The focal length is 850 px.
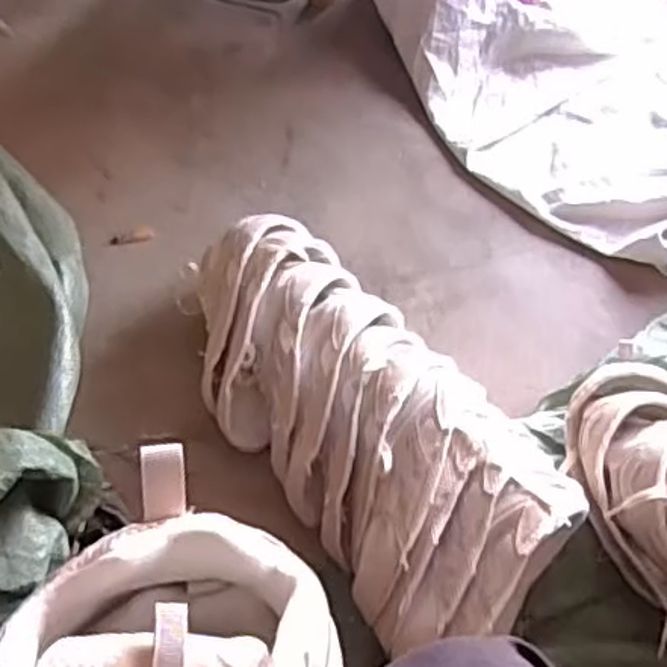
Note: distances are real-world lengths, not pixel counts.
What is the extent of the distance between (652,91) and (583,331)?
1.503 feet

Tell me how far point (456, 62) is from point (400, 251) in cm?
34.8

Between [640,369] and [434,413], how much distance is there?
248mm

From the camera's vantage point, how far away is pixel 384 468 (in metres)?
0.764

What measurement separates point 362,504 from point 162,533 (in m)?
0.472

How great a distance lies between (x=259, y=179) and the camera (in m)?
1.111

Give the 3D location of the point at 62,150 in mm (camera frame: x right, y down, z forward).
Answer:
(-350, -239, 1104)

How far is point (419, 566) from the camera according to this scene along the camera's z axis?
71.4 centimetres

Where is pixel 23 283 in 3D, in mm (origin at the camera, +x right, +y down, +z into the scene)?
(-305, -50, 850)

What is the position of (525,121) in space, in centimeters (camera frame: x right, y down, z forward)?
(27.5, -30.3, 118.3)

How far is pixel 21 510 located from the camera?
27.35 inches

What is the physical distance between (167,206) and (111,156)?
11.1 cm

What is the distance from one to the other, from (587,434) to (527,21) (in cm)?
68.0

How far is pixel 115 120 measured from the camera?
3.751 feet

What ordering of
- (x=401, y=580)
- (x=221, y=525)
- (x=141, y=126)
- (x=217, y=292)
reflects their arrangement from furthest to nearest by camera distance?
(x=141, y=126)
(x=217, y=292)
(x=401, y=580)
(x=221, y=525)

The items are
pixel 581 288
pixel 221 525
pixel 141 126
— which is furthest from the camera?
pixel 141 126

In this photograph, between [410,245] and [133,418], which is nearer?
[133,418]

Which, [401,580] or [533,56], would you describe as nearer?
[401,580]

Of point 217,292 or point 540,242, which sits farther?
point 540,242

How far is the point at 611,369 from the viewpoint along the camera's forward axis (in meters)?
0.865

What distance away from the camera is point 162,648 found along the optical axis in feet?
0.946

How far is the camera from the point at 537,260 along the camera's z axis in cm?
106.0

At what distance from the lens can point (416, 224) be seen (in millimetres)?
1075
